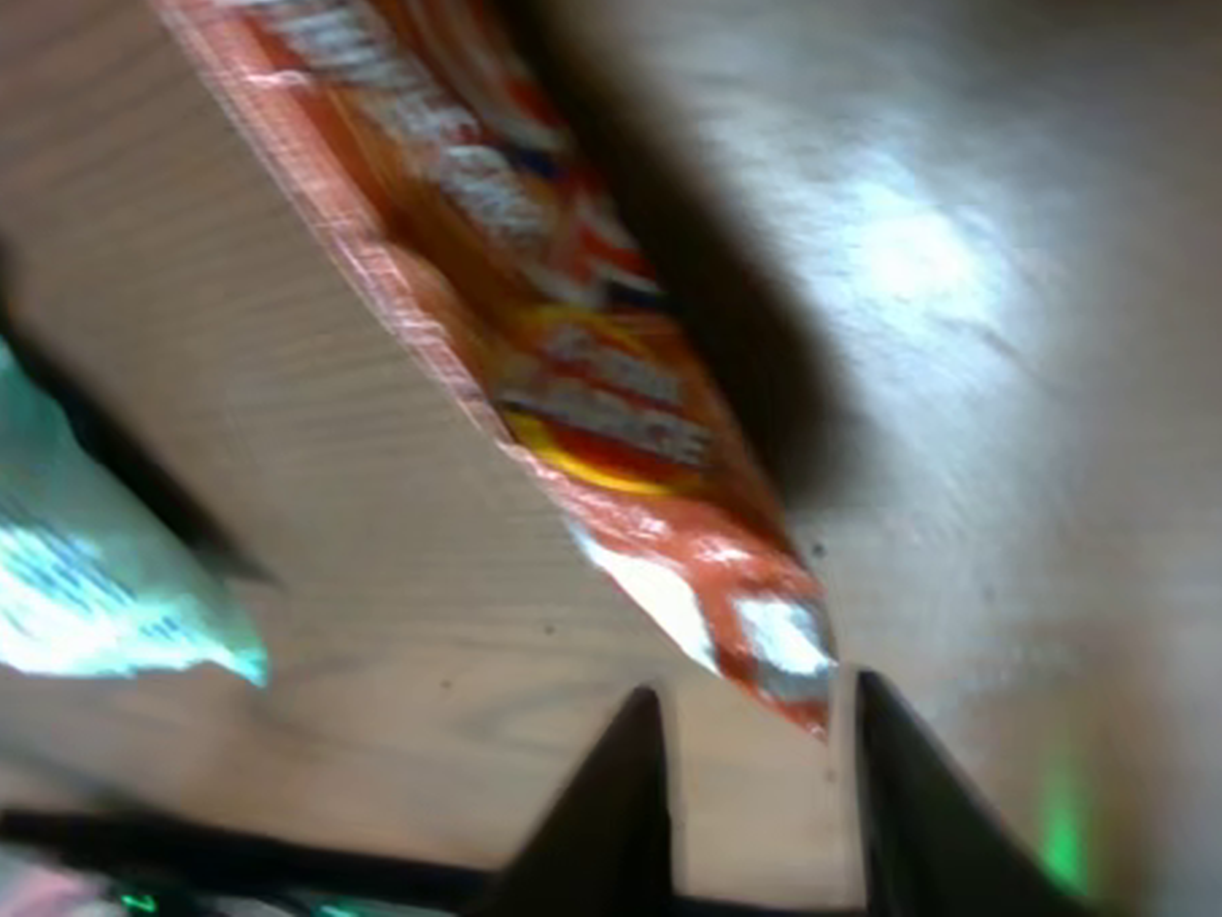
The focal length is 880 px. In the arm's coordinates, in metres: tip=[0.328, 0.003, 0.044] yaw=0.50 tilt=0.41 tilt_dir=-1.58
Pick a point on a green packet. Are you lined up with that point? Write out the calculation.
Green packet: at (68, 592)
Spot straight below the gripper: (788, 505)
Offset right in the picture ≈ -0.149 m
Offset up in the picture ≈ -0.060 m
Picture right, in the arm's axes = (cos(yaw), sin(yaw)) = (cos(0.50), sin(0.50)) = (0.878, 0.479)
Picture up, in the arm's axes = (-sin(yaw), cos(yaw)) = (-0.479, 0.878)
Move = offset right × picture right + offset up × picture up = -0.149 × (0.878, 0.479) + (-0.060) × (-0.479, 0.878) = (-0.102, -0.124) m
Goal = tip + move = (0.328, 0.003) + (-0.102, -0.124) = (0.226, -0.121) m
Distance to move = √((-0.102)² + (-0.124)²) = 0.161 m
Lined up (within 0.02 m)? 0.161 ≥ 0.02, so no
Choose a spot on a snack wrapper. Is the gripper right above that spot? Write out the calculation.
Snack wrapper: at (343, 39)
Spot straight below the gripper: (788, 505)
Offset right in the picture ≈ -0.047 m
Offset up in the picture ≈ 0.058 m
Picture right, in the arm's axes = (cos(yaw), sin(yaw)) = (cos(0.50), sin(0.50)) = (0.878, 0.479)
Picture up, in the arm's axes = (-sin(yaw), cos(yaw)) = (-0.479, 0.878)
Move = offset right × picture right + offset up × picture up = -0.047 × (0.878, 0.479) + 0.058 × (-0.479, 0.878) = (-0.069, 0.028) m
Goal = tip + move = (0.328, 0.003) + (-0.069, 0.028) = (0.259, 0.031) m
Distance to move = √((-0.069)² + 0.028²) = 0.074 m
Lined up (within 0.02 m)? 0.074 ≥ 0.02, so no
